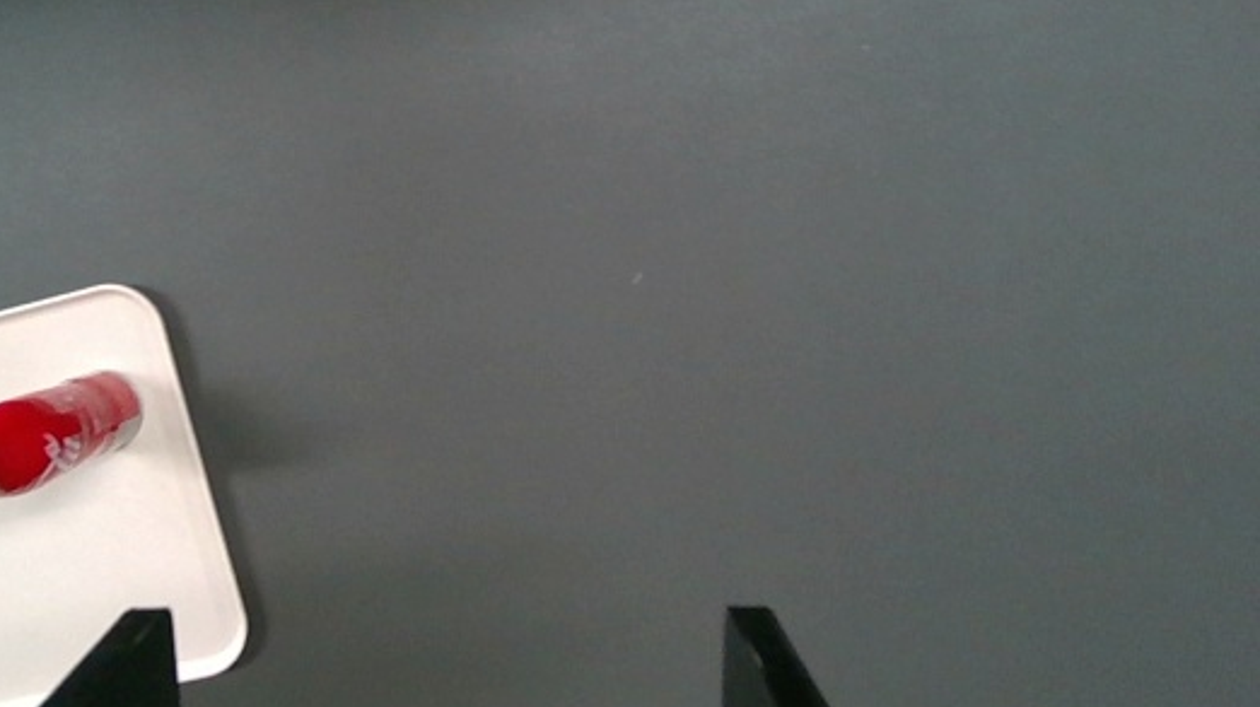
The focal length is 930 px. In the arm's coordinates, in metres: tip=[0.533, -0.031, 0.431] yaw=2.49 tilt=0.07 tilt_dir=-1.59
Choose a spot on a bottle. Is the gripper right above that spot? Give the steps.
Bottle: at (18, 445)
Where the gripper would land: (517, 340)
Error right in the picture ≈ -0.253 m
Error up in the picture ≈ -0.036 m
Picture right, in the arm's axes = (cos(yaw), sin(yaw)) = (cos(2.49), sin(2.49)) = (-0.795, 0.606)
Picture up, in the arm's axes = (-sin(yaw), cos(yaw)) = (-0.606, -0.795)
Move = error right × picture right + error up × picture up = -0.253 × (-0.795, 0.606) + (-0.036) × (-0.606, -0.795) = (0.223, -0.125) m
New position = tip + move = (0.533, -0.031) + (0.223, -0.125) = (0.756, -0.156) m
Length of the move = √(0.223² + (-0.125)²) = 0.256 m
Lined up (within 0.02 m)? 0.256 ≥ 0.02, so no
